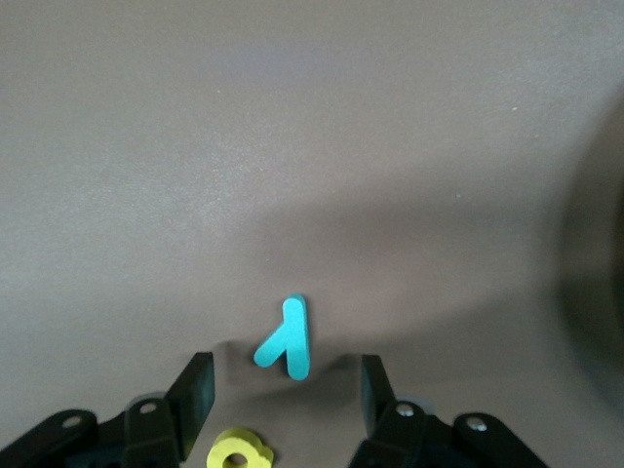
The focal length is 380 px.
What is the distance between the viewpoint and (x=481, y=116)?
0.15m

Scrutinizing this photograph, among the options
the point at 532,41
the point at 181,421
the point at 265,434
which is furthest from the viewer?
the point at 265,434

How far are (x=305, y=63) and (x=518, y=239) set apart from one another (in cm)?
11.2

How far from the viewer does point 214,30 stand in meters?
0.15

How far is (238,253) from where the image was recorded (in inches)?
6.33

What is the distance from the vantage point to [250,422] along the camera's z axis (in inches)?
6.59

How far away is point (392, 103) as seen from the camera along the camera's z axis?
15.2cm

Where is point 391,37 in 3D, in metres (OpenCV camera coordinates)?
(0.031, -0.079, 0.150)

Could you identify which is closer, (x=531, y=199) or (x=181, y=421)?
(x=181, y=421)

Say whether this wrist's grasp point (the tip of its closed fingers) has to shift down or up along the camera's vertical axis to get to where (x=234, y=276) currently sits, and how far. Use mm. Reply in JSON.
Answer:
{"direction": "up", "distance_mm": 42}

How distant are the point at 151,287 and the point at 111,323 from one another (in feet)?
0.08

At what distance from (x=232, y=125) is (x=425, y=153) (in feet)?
0.26

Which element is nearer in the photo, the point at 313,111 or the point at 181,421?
the point at 181,421

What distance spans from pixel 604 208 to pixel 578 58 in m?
0.06

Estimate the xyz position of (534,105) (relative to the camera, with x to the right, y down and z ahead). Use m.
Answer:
(0.087, -0.051, 0.148)

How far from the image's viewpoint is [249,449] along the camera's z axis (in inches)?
6.35

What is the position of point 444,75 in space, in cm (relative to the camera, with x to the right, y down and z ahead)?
(5.2, -6.4, 15.0)

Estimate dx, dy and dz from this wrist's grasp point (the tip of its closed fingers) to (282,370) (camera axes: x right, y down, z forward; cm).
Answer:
(-0.3, -0.1, 0.0)

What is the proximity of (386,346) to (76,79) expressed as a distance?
174 mm

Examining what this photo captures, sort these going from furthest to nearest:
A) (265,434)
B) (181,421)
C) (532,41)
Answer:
(265,434)
(532,41)
(181,421)

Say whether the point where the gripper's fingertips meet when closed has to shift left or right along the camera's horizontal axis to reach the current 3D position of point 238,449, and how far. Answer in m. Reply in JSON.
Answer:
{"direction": "left", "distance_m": 0.022}

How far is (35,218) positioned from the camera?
16.5 centimetres

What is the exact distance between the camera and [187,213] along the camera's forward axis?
161mm

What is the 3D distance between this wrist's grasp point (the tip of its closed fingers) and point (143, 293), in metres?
0.07

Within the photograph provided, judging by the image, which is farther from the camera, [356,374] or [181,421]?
[356,374]

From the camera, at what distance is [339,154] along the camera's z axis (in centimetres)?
15.5

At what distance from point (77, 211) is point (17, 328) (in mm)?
62
